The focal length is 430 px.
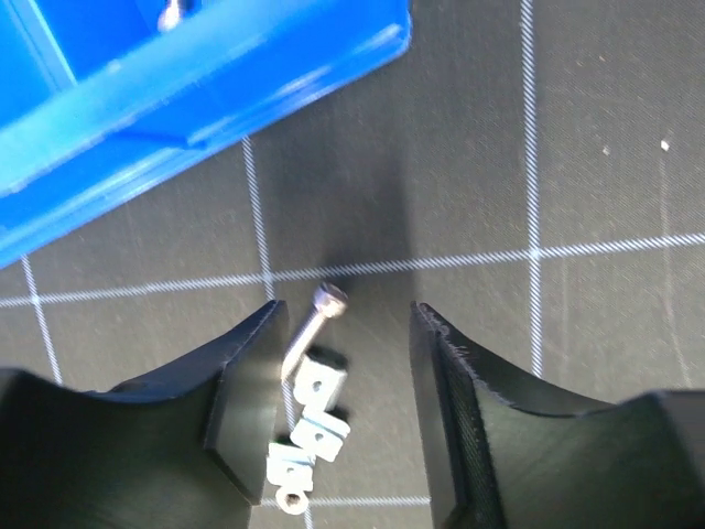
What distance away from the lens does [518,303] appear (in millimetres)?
167

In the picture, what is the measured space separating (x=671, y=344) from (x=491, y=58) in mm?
127

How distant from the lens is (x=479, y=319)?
0.170 metres

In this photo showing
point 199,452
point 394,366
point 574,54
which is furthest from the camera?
point 394,366

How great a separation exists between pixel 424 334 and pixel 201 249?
0.105m

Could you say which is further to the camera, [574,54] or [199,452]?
[574,54]

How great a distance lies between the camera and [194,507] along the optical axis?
7.3 cm

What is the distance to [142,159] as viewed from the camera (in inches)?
5.76

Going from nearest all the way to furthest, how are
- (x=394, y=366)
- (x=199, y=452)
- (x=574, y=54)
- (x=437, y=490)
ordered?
(x=199, y=452) → (x=437, y=490) → (x=574, y=54) → (x=394, y=366)

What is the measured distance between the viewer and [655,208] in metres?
0.154

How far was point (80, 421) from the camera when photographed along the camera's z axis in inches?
1.75

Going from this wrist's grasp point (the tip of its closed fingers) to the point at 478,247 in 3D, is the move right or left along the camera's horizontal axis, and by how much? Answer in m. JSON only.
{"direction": "right", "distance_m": 0.050}

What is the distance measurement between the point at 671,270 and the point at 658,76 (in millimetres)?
69

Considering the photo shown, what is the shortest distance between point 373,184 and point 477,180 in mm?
38

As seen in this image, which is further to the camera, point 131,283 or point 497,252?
point 131,283

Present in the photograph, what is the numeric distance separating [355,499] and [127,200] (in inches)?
6.47

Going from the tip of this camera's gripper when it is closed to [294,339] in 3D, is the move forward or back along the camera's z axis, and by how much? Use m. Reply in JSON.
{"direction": "forward", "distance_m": 0.028}

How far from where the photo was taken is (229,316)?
182 mm

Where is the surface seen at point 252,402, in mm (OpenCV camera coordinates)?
(-24, 33, 102)

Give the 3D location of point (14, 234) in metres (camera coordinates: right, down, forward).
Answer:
(-0.128, -0.011, 0.161)

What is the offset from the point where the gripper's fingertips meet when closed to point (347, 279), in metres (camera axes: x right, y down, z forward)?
(0.000, -0.012, 0.024)

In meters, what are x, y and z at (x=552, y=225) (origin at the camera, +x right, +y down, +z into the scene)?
(0.073, -0.014, 0.159)

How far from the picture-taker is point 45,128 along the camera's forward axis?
0.272 ft

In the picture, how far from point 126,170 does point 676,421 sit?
16.3cm

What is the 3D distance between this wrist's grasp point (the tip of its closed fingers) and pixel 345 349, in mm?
35

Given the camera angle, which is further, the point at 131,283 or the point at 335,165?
the point at 131,283

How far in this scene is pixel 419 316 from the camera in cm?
13.1
